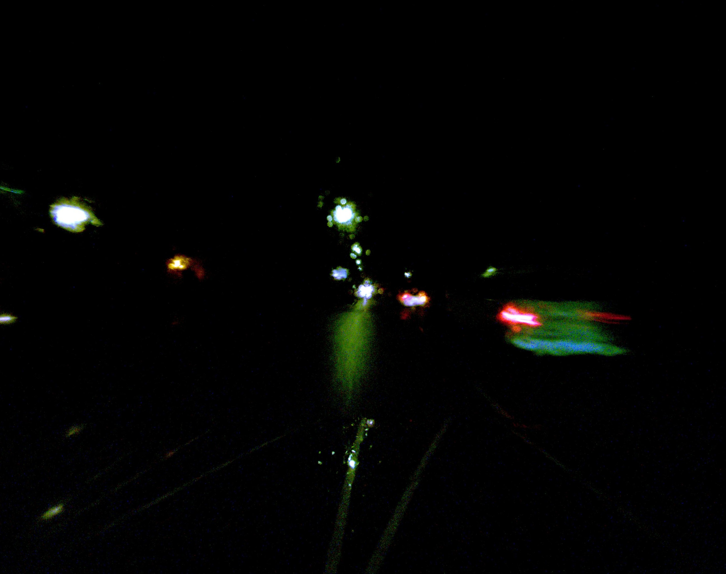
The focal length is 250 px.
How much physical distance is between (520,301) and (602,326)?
4.77 ft

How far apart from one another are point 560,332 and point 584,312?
1.61 ft

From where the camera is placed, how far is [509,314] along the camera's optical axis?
16.7 ft

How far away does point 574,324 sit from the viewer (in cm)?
408

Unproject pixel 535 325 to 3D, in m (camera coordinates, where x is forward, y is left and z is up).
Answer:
(4.31, -2.90, -0.60)

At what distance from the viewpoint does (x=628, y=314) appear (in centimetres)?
408

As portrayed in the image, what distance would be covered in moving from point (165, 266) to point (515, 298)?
1448 inches

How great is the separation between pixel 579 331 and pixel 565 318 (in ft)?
1.05

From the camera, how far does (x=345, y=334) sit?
9011 mm

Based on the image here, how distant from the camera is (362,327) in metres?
10.6

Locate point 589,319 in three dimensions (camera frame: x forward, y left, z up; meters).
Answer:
(4.06, -3.58, -0.46)

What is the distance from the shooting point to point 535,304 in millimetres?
4386

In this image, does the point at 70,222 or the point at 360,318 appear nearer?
the point at 70,222

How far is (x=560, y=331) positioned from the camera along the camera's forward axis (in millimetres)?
4085

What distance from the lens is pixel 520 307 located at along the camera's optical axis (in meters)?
4.78

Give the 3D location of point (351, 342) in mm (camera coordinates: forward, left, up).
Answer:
(7808, 409, -1620)

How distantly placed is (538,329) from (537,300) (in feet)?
1.59

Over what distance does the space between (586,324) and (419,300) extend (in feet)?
49.9

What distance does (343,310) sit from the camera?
1790 cm
